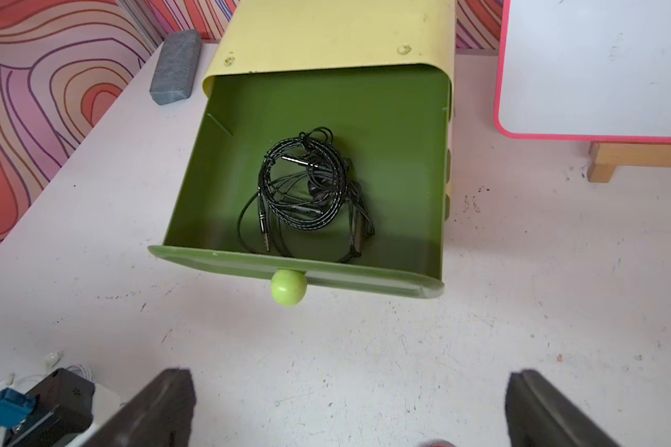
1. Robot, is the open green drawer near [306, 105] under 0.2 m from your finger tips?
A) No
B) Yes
A
